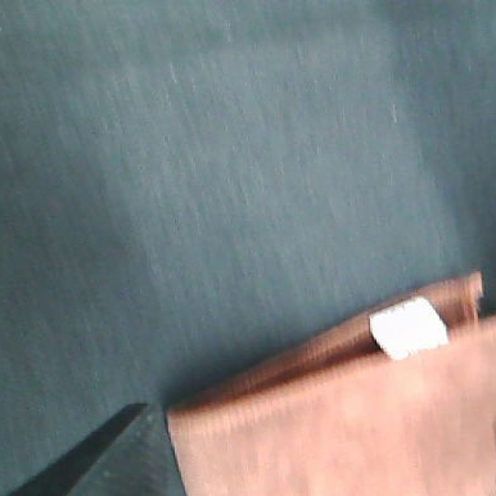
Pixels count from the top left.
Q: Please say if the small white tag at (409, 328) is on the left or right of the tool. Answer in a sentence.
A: The lateral correction needed for the small white tag at (409, 328) is to the right.
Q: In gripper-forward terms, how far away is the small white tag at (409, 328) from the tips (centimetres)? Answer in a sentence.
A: The approach depth from the fingertips to the small white tag at (409, 328) is about 15.9 centimetres.
